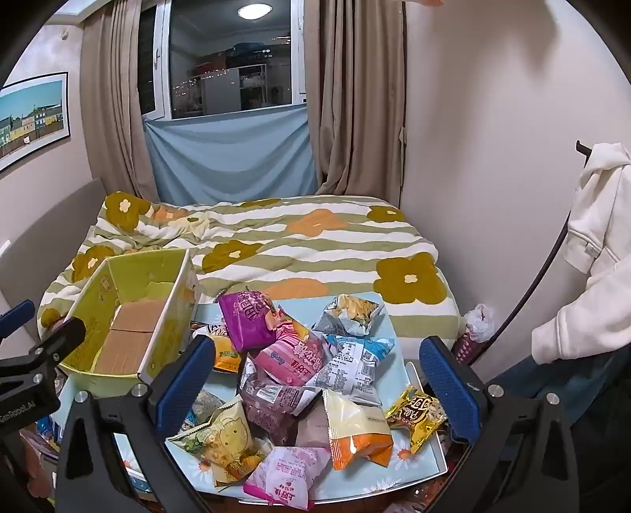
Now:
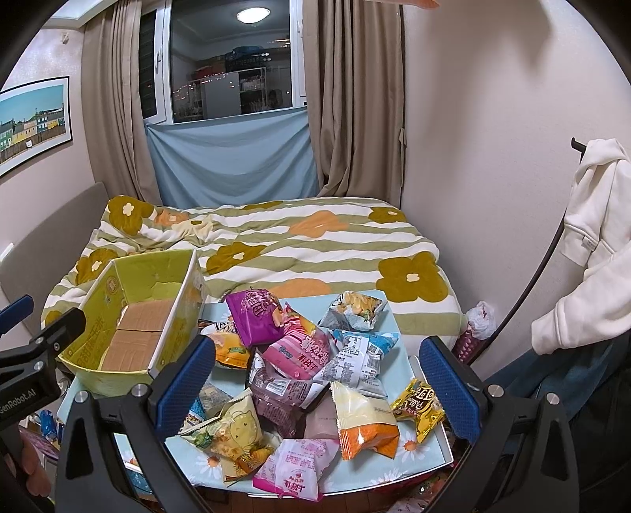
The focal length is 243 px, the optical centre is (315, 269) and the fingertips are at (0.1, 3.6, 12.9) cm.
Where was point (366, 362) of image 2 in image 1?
[361, 369]
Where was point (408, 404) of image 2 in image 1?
[402, 414]
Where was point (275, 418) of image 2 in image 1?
[266, 425]
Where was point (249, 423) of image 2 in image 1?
[239, 430]
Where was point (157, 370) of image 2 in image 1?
[149, 373]
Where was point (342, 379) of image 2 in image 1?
[335, 385]
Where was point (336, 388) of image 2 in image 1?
[328, 396]
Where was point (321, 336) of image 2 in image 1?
[315, 340]
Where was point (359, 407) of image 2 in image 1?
[352, 416]
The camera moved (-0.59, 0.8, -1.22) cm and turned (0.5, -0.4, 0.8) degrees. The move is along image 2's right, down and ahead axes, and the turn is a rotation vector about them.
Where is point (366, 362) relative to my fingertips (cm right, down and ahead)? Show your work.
In image 1: (361, 369)
Lens distortion: small
With the camera's turn undone = (361, 369) rotated by (-0.5, 0.4, -0.8) degrees = (364, 371)
Shift in y = 371 − 362 = 9 px, too small to triangulate
Depth ≈ 31.0 cm
Right of the camera ≈ 7.0 cm
Down from the camera ≈ 12.8 cm
Offset = (right, down, depth) − fingertips = (7.0, 12.8, 31.0) − (0.1, 3.6, 12.9) = (6.9, 9.2, 18.1) cm
Is that point where the fingertips would close? no
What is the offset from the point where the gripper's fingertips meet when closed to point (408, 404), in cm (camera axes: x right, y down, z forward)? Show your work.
In image 1: (402, 414)
Lens distortion: too large to triangulate
Depth ≈ 26.5 cm
Right of the camera ≈ 12.1 cm
Down from the camera ≈ 17.7 cm
Offset = (right, down, depth) − fingertips = (12.1, 17.7, 26.5) − (0.1, 3.6, 12.9) = (12.0, 14.1, 13.6) cm
Is that point where the fingertips would close? no
